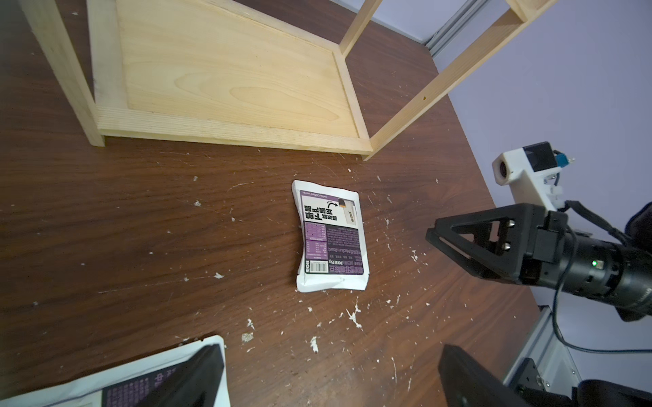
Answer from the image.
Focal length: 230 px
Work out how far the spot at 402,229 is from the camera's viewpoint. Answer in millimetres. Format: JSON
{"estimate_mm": 355}

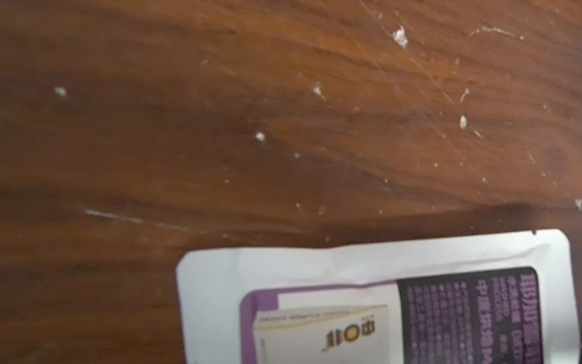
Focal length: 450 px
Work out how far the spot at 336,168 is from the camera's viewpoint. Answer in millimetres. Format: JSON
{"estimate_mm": 121}

